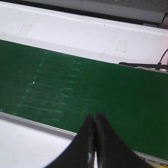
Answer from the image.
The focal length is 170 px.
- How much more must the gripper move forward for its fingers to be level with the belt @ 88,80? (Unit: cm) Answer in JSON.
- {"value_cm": 20.3}
